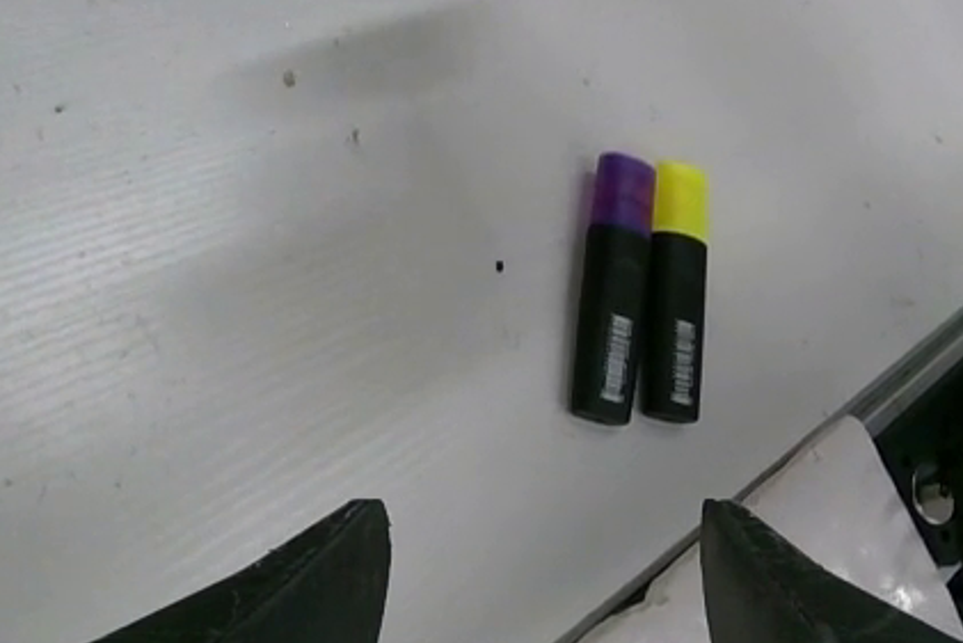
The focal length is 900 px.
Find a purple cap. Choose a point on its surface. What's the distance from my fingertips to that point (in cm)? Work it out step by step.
Where the fingertips would meet: pixel (538, 517), depth ~ 14.9 cm
Purple cap: pixel (625, 179), depth ~ 34.3 cm
Forward = object depth - fingertip depth = 34.3 - 14.9 = 19.4 cm
Right of the fingertips ~ 2.6 cm
Down from the fingertips ~ -10.8 cm
Total distance = sqrt(forward**2 + right**2 + down**2) = sqrt(19.4**2 + 2.6**2 + (-10.8)**2) = 22.4 cm
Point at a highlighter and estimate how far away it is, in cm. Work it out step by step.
Pixel: (682, 202)
Edges: (670, 422), (682, 163)
Apparent size = sqrt((682 - 670)**2 + (422 - 163)**2) = 259 px
Physical size ~ 10.5 cm
Depth = focal length * physical size / apparent size = 900 * 10.5 / 259 = 36.5 cm
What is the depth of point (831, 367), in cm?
41.0
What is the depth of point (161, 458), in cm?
24.9
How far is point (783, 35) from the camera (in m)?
0.442
